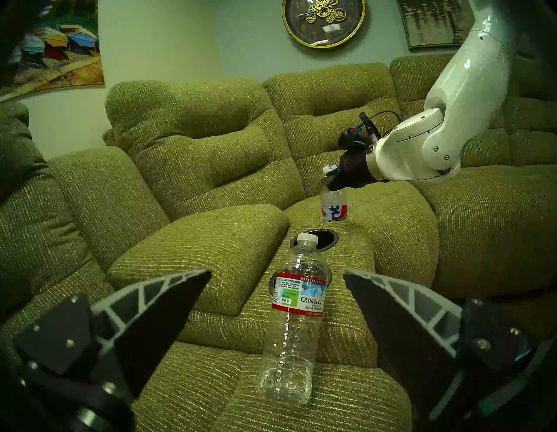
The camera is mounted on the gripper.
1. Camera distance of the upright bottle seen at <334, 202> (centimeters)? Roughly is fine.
The camera is 46 cm from the upright bottle seen at <334, 202>.
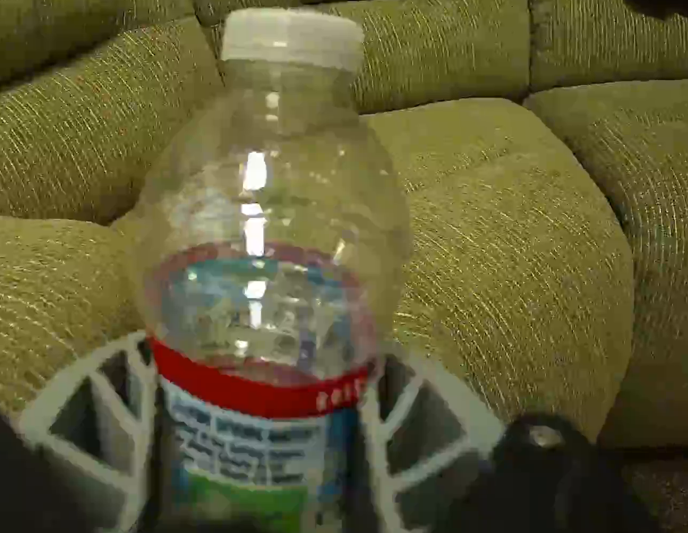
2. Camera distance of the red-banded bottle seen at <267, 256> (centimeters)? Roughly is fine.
The camera is 9 cm from the red-banded bottle seen at <267, 256>.
